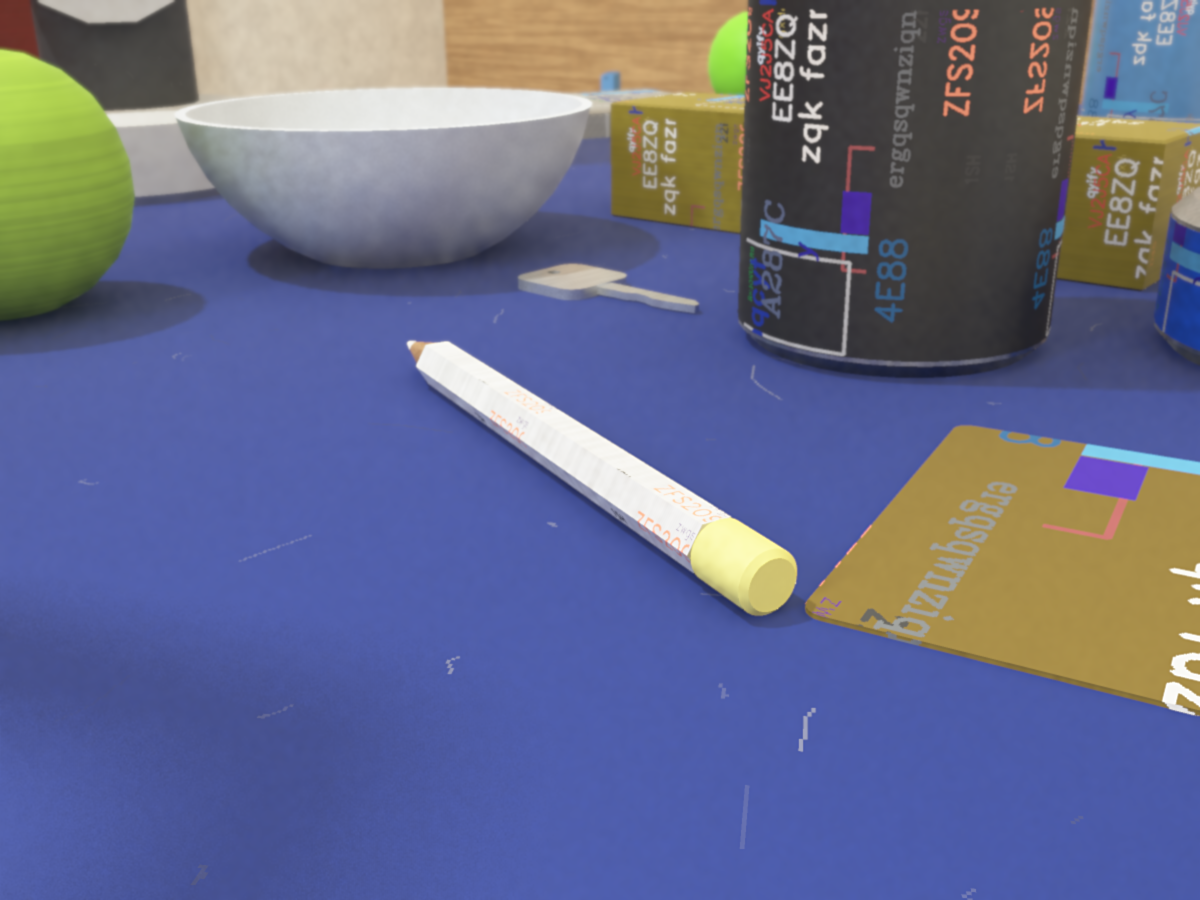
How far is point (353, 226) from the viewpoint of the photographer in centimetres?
34.7

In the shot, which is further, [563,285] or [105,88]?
[105,88]

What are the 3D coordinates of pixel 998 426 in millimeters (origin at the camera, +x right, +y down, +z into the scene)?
(79, -5, 239)

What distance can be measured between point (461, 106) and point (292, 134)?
12.4 cm

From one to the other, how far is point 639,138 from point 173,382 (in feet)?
0.71

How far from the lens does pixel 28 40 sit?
76.7 cm

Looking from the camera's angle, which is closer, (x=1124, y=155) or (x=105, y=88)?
(x=1124, y=155)

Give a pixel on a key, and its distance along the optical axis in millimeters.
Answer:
(595,285), 338 millimeters

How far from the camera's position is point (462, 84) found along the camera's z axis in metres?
4.88

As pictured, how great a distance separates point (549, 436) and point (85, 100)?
0.18 m

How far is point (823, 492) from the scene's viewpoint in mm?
210

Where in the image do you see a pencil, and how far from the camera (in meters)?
[618,482], 0.194 meters

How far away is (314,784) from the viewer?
13.5 cm

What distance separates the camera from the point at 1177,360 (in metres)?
0.28

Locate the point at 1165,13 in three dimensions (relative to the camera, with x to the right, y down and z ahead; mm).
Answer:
(215, -166, 461)

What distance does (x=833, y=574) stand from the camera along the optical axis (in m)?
0.18

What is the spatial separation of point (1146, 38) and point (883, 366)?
0.29 meters

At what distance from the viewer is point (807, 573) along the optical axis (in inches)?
7.15

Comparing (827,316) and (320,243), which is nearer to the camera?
(827,316)
